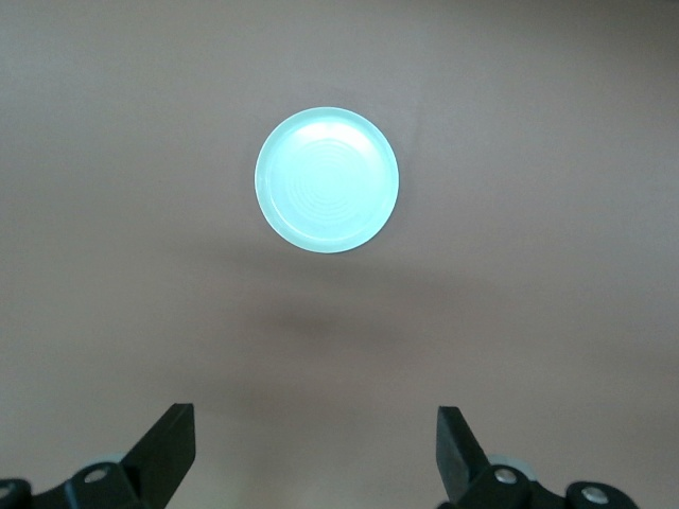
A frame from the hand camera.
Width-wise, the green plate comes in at 18.7cm.
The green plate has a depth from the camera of 54.0cm.
